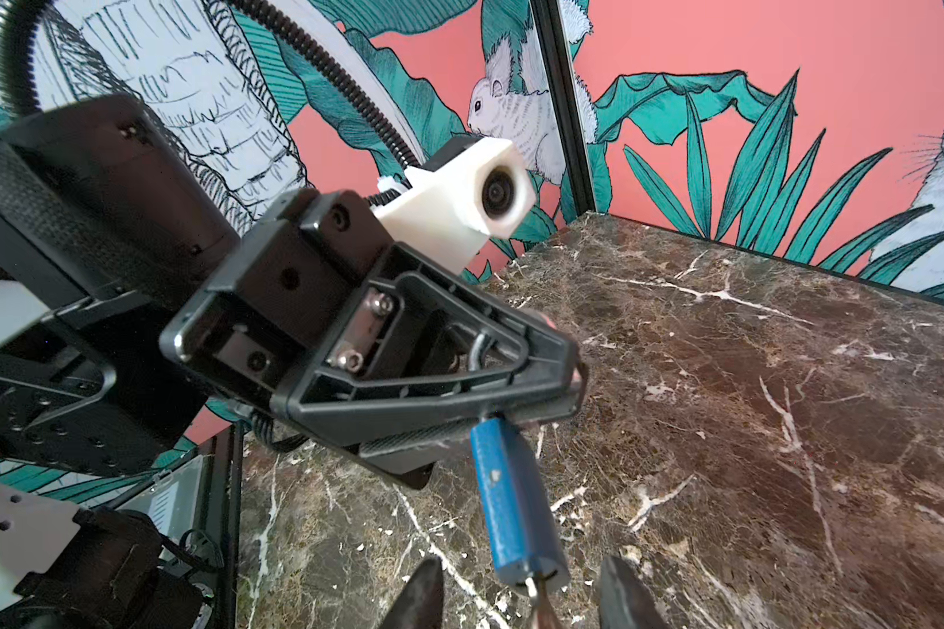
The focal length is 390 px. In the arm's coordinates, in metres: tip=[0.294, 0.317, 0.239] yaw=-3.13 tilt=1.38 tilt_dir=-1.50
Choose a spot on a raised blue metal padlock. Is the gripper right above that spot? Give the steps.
Raised blue metal padlock: pixel (516, 507)
Where the gripper would land: (512, 577)
Offset right in the image ~ 0.006 m
Offset up in the image ~ 0.007 m
Image right, in the arm's axes = (cos(yaw), sin(yaw)) = (cos(-3.13), sin(-3.13)) = (-1.000, -0.012)
Image up, in the arm's axes = (-sin(yaw), cos(yaw)) = (0.012, -1.000)
Move = offset right * image right + offset up * image up = 0.006 * (-1.000, -0.012) + 0.007 * (0.012, -1.000) = (-0.006, -0.007) m
New position = tip + move = (0.294, 0.317) + (-0.006, -0.007) = (0.288, 0.310) m
Distance to move = sqrt((-0.006)**2 + (-0.007)**2) = 0.009 m
Lined up (within 0.02 m)? 0.009 < 0.02, so yes
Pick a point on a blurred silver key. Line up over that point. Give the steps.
Blurred silver key: pixel (546, 626)
Where the gripper would land: (512, 577)
Offset right in the image ~ 0.009 m
Offset up in the image ~ -0.012 m
Image right, in the arm's axes = (cos(yaw), sin(yaw)) = (cos(-3.13), sin(-3.13)) = (-1.000, -0.012)
Image up, in the arm's axes = (-sin(yaw), cos(yaw)) = (0.012, -1.000)
Move = offset right * image right + offset up * image up = 0.009 * (-1.000, -0.012) + (-0.012) * (0.012, -1.000) = (-0.009, 0.012) m
New position = tip + move = (0.294, 0.317) + (-0.009, 0.012) = (0.285, 0.329) m
Distance to move = sqrt((-0.009)**2 + 0.012**2) = 0.015 m
Lined up to begin with (within 0.02 m)? 0.015 < 0.02, so yes
